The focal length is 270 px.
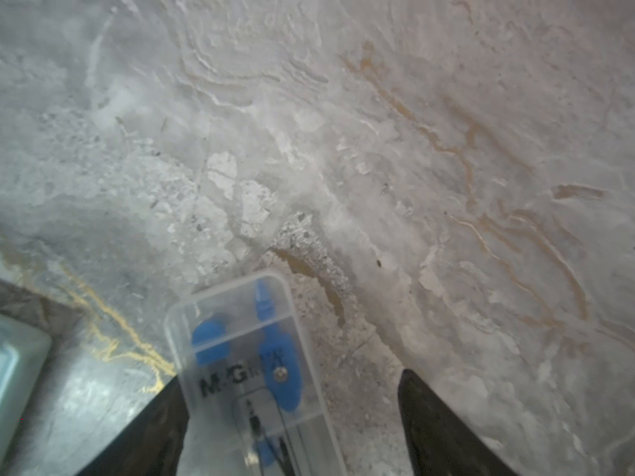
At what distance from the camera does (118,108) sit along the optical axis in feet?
0.31

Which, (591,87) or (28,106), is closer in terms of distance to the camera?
(28,106)

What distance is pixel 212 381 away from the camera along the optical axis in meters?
0.09

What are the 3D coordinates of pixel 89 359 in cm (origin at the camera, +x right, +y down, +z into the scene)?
(-8.3, 4.2, 9.1)

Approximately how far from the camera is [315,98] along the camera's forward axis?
107 millimetres

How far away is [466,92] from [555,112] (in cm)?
4.1

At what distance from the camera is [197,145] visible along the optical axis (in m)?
0.10

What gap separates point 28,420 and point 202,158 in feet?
0.35

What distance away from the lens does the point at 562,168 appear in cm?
12.4

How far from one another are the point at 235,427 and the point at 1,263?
10.1cm

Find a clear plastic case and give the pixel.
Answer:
(246, 371)

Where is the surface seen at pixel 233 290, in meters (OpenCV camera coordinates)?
(-0.033, 0.019, 0.100)

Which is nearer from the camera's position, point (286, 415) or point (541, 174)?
point (286, 415)

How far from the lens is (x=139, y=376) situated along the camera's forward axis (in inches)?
3.68

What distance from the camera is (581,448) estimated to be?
0.12 metres

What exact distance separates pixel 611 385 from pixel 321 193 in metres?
0.14

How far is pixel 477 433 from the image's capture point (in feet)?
0.38
